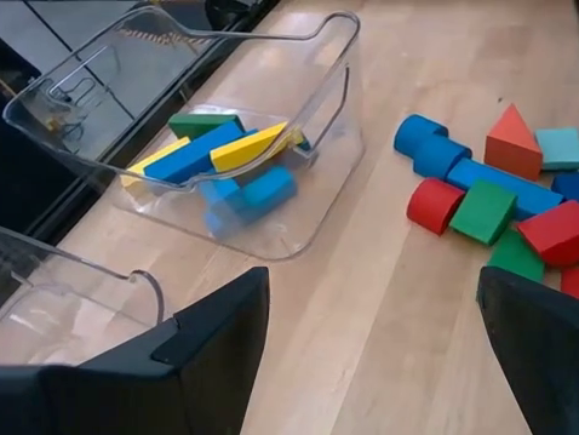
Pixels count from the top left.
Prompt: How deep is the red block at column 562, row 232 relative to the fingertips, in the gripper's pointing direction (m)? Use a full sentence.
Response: Projected onto the approach axis, the distance from the fingertips to the red block at column 562, row 232 comes to 0.119 m.

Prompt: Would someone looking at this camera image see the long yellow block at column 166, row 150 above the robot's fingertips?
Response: Yep.

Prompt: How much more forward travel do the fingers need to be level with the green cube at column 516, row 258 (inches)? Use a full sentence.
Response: Measured along the approach axis, the fingertips are short of the green cube at column 516, row 258 by 4.9 in.

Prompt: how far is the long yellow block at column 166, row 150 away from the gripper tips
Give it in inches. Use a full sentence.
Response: The separation between the fingertips and the long yellow block at column 166, row 150 measures 12.5 in.

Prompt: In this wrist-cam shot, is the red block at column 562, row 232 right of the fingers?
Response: Yep.

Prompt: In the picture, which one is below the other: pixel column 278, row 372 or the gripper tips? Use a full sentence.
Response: In the picture, pixel column 278, row 372 is below the gripper tips.

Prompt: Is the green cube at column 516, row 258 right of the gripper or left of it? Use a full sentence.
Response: In this image, the green cube at column 516, row 258 sits on the gripper's right.

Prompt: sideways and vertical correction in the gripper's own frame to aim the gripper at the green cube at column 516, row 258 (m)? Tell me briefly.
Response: Shift 0.101 m right and 0.048 m down.

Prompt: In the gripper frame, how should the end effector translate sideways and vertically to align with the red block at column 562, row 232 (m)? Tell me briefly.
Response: The gripper should go 0.124 m right and 0.029 m down.

